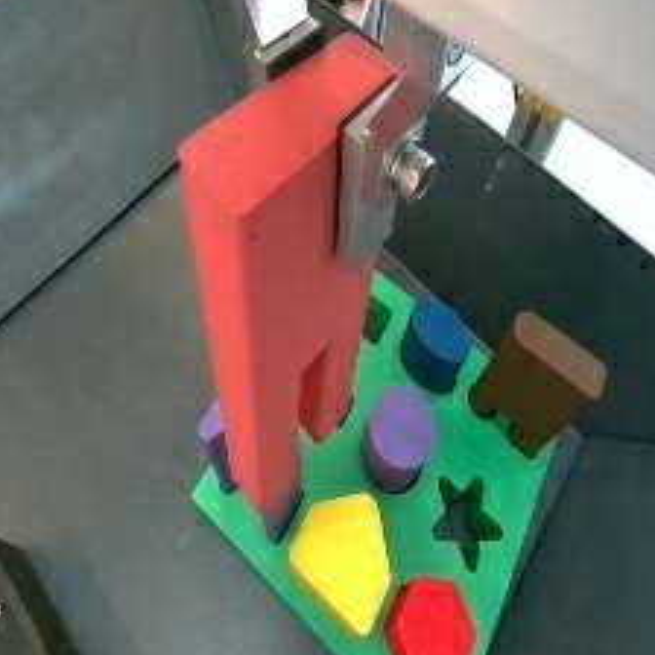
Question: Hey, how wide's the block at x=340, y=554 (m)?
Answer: 0.062 metres

